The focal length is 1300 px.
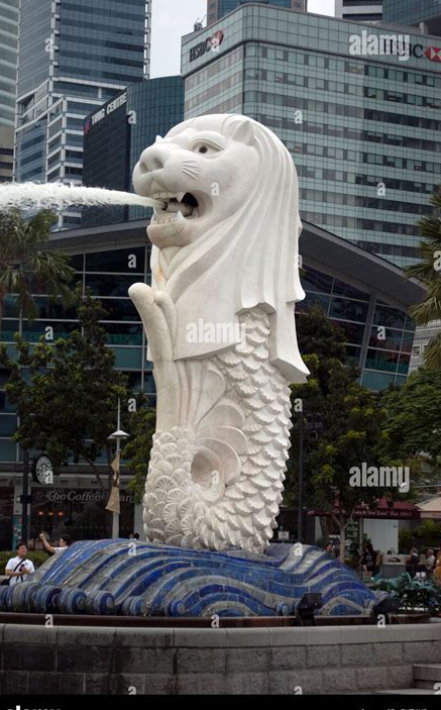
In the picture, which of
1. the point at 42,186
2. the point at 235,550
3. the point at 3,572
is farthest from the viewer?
the point at 3,572

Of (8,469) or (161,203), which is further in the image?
(8,469)

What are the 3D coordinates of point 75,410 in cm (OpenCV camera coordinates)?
(-416, 159, 3717)

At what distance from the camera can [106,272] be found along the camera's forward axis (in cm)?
4912

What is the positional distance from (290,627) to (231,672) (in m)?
0.96

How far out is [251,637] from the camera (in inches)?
510

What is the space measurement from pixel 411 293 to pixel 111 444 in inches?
680

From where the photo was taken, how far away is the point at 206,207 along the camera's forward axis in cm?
1615

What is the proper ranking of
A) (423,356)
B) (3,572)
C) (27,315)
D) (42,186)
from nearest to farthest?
1. (42,186)
2. (423,356)
3. (3,572)
4. (27,315)

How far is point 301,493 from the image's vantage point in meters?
31.1

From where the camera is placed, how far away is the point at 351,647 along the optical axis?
13.8m

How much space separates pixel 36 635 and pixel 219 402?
4.13 meters

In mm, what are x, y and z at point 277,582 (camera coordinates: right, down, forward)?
(644, 2587, 14806)

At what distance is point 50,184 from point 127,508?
34.7m

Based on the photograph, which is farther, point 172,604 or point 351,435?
point 351,435

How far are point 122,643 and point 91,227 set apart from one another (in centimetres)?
3581

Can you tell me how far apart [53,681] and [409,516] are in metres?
29.1

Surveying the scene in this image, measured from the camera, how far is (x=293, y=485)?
118ft

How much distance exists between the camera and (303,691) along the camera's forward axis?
43.6 feet

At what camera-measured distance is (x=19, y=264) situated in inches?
1669

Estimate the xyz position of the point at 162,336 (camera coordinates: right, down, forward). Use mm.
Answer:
(-697, -220, 15756)

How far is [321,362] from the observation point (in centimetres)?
3779

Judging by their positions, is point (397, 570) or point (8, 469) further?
point (8, 469)
